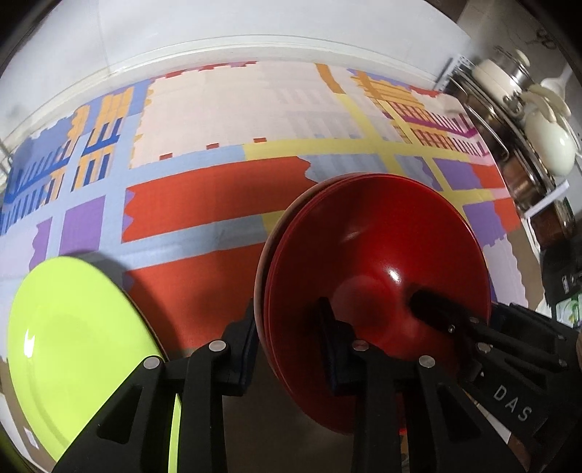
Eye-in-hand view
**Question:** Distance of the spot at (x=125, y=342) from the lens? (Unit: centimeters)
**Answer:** 10.0cm

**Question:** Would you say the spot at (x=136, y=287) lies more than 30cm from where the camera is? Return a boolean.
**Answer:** false

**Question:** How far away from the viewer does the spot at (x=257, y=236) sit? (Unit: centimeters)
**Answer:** 16.5cm

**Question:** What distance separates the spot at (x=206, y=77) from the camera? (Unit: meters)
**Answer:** 0.233m

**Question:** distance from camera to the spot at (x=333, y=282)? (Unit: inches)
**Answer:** 5.1in

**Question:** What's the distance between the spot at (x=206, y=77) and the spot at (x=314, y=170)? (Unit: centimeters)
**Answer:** 22.2cm

